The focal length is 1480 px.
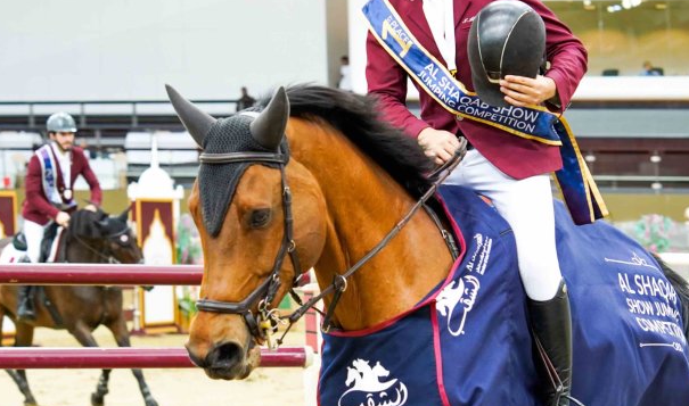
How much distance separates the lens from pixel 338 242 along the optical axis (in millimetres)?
3627

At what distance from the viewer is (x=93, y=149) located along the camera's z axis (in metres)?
22.9

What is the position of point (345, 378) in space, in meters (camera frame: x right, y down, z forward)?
(0.00, 0.43, 3.64)

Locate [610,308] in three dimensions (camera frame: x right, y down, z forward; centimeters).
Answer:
(74, 29, 407)

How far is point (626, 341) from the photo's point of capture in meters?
4.07

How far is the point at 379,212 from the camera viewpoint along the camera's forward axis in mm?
3687

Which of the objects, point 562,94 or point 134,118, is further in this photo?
point 134,118

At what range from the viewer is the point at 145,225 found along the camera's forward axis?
16.6 meters

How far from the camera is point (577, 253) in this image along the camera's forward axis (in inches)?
161

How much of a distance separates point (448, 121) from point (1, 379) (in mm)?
9740

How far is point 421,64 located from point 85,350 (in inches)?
57.9

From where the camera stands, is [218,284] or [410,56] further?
[410,56]

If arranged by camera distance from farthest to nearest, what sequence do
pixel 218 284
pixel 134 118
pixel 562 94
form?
pixel 134 118
pixel 562 94
pixel 218 284

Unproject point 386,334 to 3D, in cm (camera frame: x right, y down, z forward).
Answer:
(10, 32, 359)

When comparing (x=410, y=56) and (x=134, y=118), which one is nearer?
(x=410, y=56)

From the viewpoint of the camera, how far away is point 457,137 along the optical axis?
156 inches

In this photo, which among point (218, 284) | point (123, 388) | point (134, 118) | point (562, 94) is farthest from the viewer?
point (134, 118)

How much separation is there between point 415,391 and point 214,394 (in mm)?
8534

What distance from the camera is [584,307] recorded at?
398cm

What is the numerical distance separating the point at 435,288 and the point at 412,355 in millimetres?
181

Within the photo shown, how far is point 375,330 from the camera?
3.61 metres

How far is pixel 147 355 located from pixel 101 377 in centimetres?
598

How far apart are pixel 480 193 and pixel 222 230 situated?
90 cm
